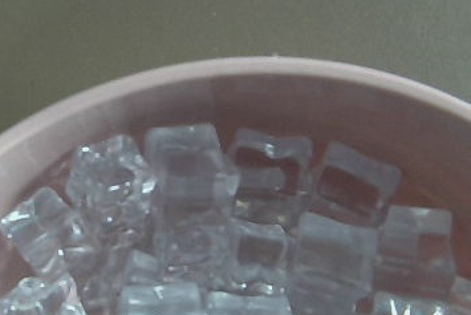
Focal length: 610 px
Compared to 4 cm, is the ice seen at column 354, row 186 wider? Reply YES or NO. Answer: NO.
Tell me how far into the scene the ice seen at column 354, row 186 sits, measured from the camera. Measure in cm. Reply in plain English. Answer: Looking through the camera, the ice seen at column 354, row 186 is about 18.0 cm away.
